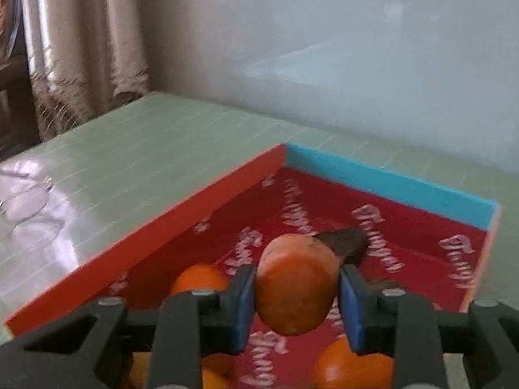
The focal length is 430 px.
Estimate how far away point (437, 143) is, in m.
0.455
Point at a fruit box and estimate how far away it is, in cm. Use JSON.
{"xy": [432, 236], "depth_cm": 28.1}
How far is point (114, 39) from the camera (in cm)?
59.3
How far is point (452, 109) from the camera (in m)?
0.431
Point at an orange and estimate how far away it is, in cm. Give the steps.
Position in the image: (296, 269)
Edge pixels: (289, 335), (302, 235)
Apparent span = √((302 − 289)² + (335 − 235)²) = 101 px
True span ≈ 3.1 cm
Distance from the camera = focal length × true span / apparent span = 430 × 3.1 / 101 = 13.2 cm
